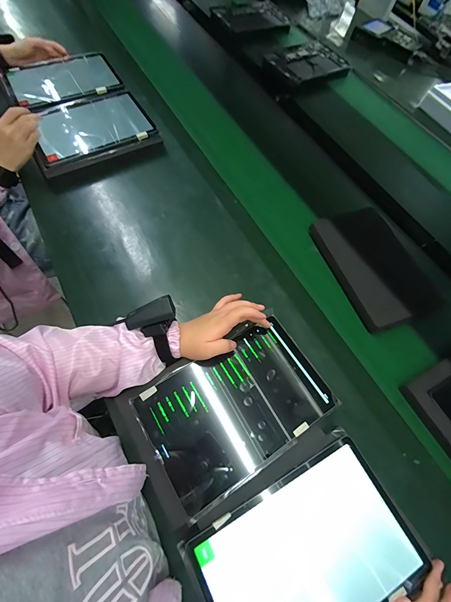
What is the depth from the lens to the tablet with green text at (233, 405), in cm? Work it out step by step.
Edges: (157, 464), (304, 356)
Real size across the line of sight ≈ 26.6 cm
Size in the image = √((304 − 157)² + (464 − 356)²) = 182 px
Focal length ≈ 290 px
Distance from the camera = focal length × real size / size in the image = 290 × 26.6 / 182 = 42.4 cm
